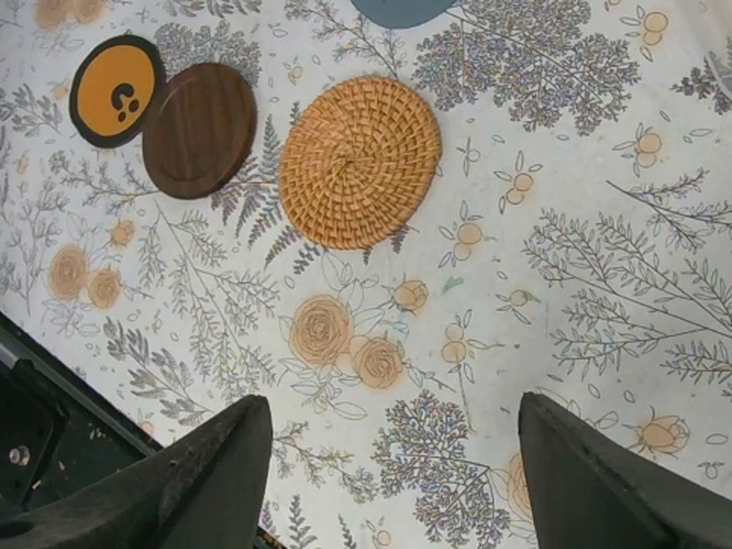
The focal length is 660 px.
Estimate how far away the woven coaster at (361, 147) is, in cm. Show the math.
Actual size ≈ 9.7 cm
Opposite edges: (316, 240), (400, 83)
Apparent size = √((400 - 316)² + (240 - 83)²) = 178 px
Distance from the camera = focal length · actual size / apparent size = 660 · 9.7 / 178 = 36.0 cm
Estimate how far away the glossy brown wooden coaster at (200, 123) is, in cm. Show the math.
Actual size ≈ 8.9 cm
Opposite edges: (168, 194), (231, 68)
Apparent size = √((231 - 168)² + (194 - 68)²) = 141 px
Distance from the camera = focal length · actual size / apparent size = 660 · 8.9 / 141 = 41.7 cm
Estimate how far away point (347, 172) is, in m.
0.366
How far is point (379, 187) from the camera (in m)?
0.355
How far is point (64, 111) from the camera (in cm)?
48.3
